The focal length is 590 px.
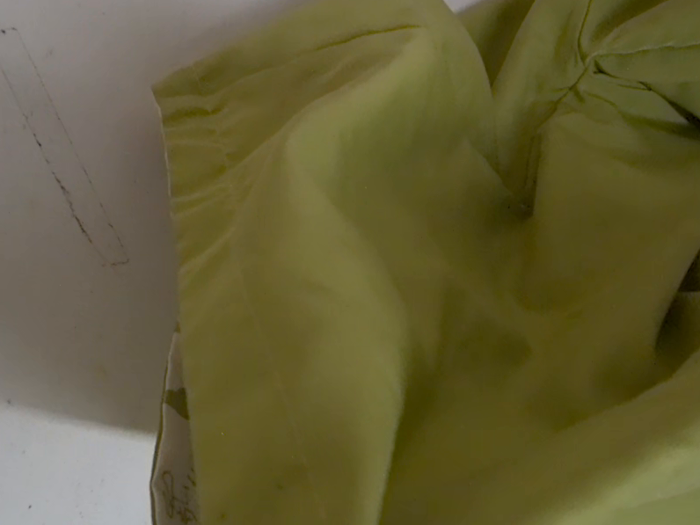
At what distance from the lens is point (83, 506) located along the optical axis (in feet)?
0.647

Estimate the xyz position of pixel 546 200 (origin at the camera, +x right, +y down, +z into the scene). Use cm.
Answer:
(9.9, -2.8, 34.1)

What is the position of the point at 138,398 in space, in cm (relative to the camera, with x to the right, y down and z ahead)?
(-8.4, 5.0, 21.7)

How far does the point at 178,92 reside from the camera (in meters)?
0.244

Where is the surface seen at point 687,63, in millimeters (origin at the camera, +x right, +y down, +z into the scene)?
(164, -90, 349)

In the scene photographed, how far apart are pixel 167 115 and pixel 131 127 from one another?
0.015m

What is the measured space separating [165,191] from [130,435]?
9.4 centimetres

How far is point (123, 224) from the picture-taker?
224 millimetres

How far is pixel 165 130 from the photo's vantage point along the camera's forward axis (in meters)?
0.235

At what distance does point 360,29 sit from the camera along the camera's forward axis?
0.296m

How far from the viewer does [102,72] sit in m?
0.229

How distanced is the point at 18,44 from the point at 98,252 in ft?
0.251

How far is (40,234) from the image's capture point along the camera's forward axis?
0.203m

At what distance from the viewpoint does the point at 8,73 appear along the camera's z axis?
0.205 metres

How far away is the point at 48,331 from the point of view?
19.9 centimetres
